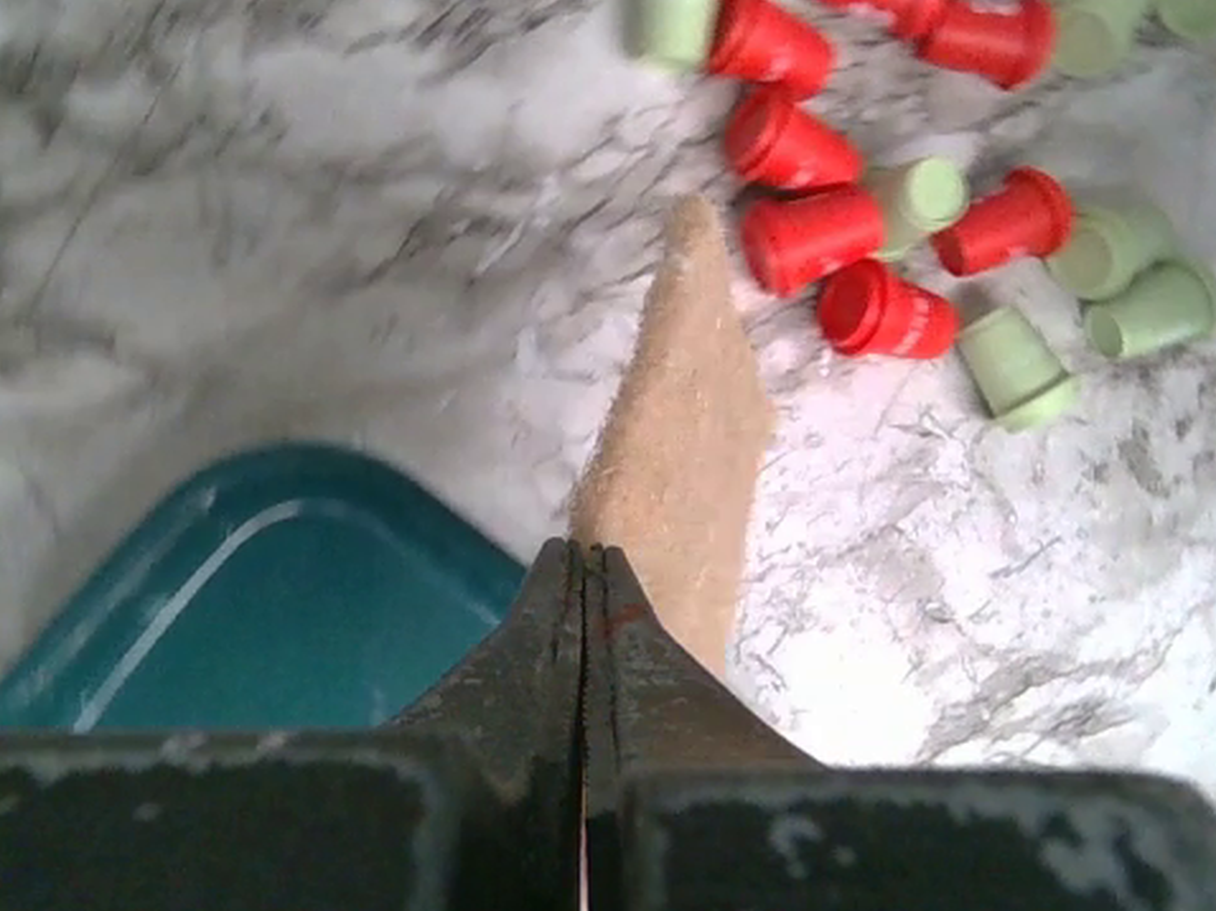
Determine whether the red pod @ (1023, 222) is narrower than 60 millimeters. Yes
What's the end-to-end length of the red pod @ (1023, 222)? 48 millimeters
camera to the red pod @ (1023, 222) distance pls 367 millimeters
